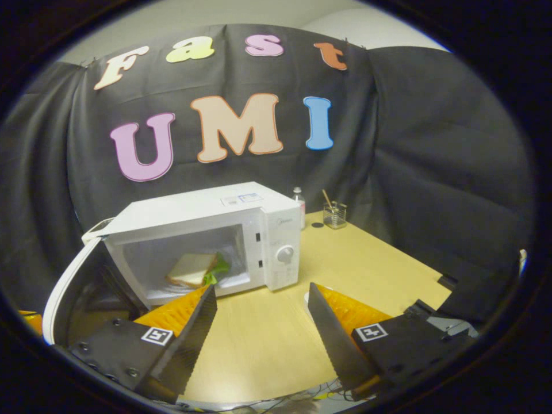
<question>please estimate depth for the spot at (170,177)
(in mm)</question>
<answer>Roughly 638 millimeters.</answer>
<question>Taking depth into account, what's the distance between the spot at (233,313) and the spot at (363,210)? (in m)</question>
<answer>Roughly 0.969 meters.</answer>
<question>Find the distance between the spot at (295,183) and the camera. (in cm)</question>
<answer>Roughly 83.8 centimeters.</answer>
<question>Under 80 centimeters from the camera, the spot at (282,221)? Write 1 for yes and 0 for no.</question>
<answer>1</answer>
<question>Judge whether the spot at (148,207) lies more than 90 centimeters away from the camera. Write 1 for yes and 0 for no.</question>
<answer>0</answer>
